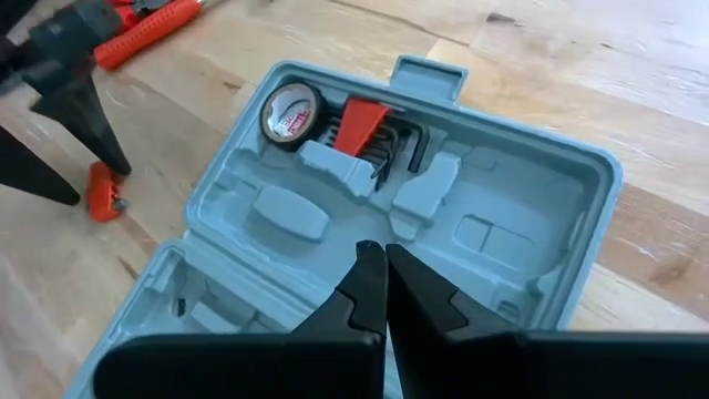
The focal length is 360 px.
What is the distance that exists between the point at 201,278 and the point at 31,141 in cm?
24.9

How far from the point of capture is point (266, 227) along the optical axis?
217 millimetres

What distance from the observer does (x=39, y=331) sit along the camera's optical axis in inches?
9.65

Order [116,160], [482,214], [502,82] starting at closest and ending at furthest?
[482,214] → [502,82] → [116,160]

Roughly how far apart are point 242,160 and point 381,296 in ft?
0.601

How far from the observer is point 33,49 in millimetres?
195

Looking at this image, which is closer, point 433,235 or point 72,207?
point 433,235

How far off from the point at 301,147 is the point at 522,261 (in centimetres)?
13.5

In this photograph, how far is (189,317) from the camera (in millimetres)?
212

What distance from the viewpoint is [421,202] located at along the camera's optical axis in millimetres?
186

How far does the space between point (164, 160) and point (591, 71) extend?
0.943 ft

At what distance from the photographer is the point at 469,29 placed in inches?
9.21

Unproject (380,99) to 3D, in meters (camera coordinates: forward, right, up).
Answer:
(0.208, 0.015, 0.058)

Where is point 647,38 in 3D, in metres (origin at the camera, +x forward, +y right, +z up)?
(0.199, 0.164, 0.090)

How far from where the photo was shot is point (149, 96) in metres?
0.298

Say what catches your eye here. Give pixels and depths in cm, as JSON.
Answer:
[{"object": "tape roll", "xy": [290, 111], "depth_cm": 23.2}]

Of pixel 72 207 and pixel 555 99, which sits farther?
pixel 72 207

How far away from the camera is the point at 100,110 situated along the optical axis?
250 millimetres
